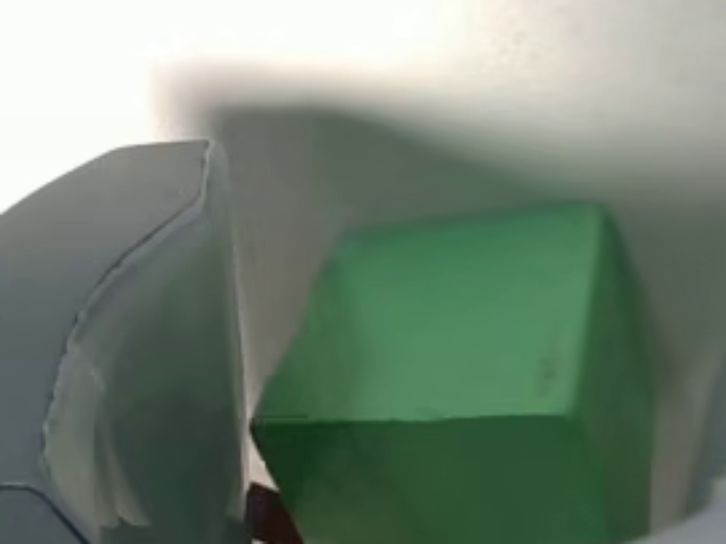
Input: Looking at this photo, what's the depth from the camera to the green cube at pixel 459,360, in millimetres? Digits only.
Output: 124
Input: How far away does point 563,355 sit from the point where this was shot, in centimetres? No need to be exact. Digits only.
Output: 12
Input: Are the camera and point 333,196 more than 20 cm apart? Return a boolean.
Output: False
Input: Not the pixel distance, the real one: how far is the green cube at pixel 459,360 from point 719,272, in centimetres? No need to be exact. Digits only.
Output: 4
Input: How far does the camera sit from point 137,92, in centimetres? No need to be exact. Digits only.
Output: 15
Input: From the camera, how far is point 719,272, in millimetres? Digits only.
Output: 146
